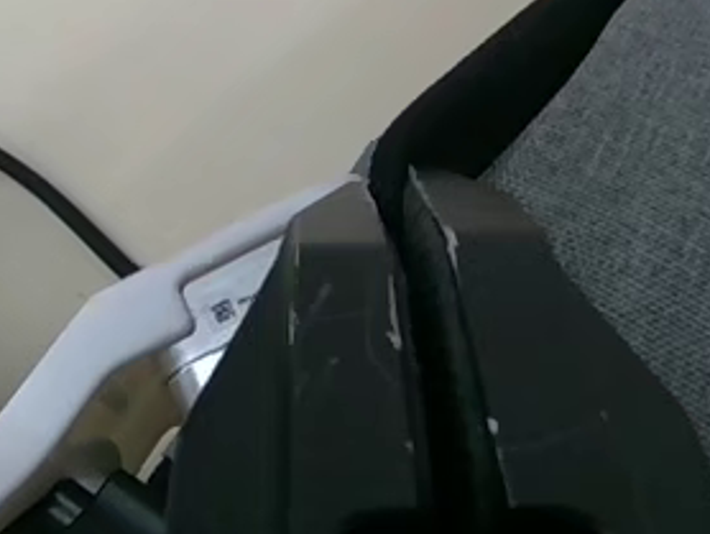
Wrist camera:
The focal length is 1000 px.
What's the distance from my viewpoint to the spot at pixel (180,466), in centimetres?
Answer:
around 6.6 cm
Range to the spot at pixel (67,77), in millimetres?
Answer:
around 299 mm
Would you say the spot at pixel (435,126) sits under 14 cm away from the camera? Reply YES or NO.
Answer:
YES
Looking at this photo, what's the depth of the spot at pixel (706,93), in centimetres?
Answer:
around 11.5 cm
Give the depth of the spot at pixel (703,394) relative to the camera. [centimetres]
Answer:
around 9.9 cm
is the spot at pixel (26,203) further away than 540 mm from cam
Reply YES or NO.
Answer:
NO
